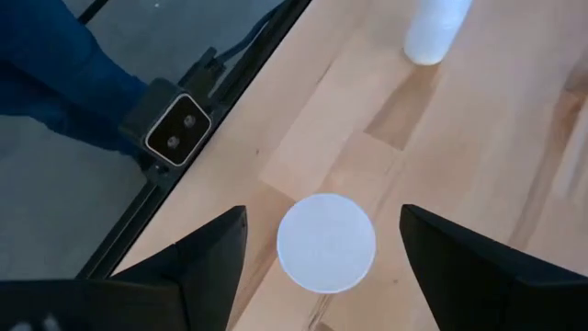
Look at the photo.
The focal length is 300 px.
Suppose the white-capped bottle near [439, 17] is dragged straight away from the white cap near [325, 233]. Which way does it move in the camera's view, left or right? right
Is the white-capped bottle near [439, 17] the wrong answer to 'which is more to the right in this image, the white-capped bottle near [439, 17] or the white cap near [325, 233]?' no
